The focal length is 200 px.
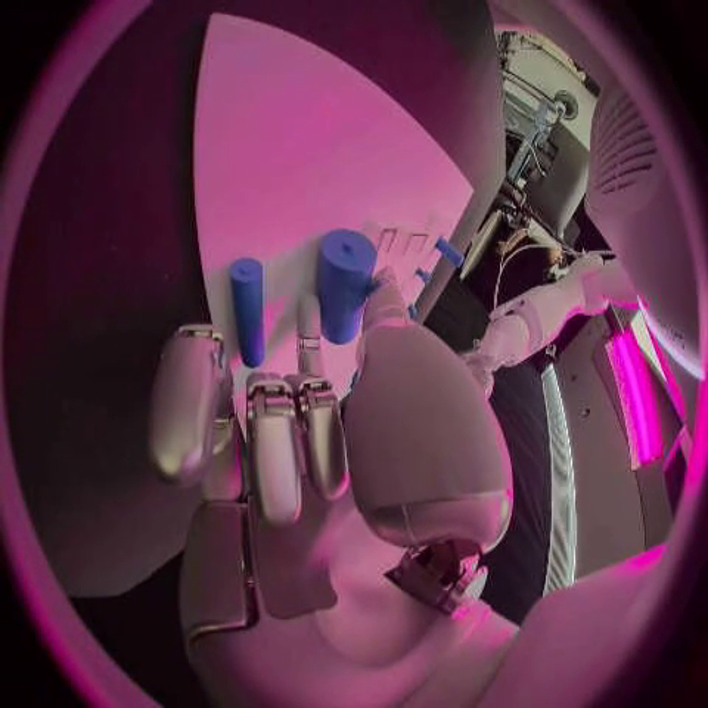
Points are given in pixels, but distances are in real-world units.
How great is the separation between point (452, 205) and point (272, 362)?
275 mm

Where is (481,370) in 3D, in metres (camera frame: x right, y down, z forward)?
(0.289, 0.031, 0.373)

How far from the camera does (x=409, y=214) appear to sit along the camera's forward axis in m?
0.16

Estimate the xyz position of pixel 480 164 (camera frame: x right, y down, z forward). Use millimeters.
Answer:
(210, -242, 218)

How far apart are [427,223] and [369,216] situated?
0.11 m

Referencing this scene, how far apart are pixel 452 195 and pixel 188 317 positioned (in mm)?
286

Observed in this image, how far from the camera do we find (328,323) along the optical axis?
138 millimetres

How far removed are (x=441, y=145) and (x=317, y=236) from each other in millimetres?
139

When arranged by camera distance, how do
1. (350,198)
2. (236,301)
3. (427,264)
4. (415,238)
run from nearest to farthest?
(236,301) < (350,198) < (415,238) < (427,264)

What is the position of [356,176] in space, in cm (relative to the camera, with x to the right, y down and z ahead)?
(0.4, -8.1, 9.6)

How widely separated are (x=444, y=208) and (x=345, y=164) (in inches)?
7.41

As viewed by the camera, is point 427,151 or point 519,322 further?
point 519,322

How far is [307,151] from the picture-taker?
0.07 metres

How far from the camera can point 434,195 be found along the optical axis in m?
0.17

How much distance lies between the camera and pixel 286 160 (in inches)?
2.55

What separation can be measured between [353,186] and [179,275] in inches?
3.81

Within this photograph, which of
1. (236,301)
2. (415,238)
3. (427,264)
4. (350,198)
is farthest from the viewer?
(427,264)

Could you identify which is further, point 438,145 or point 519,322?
point 519,322

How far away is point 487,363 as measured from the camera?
0.36 meters

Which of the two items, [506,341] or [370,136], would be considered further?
[506,341]

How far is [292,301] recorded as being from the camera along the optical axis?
0.406 feet

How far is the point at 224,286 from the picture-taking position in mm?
79

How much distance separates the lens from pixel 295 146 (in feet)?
0.21
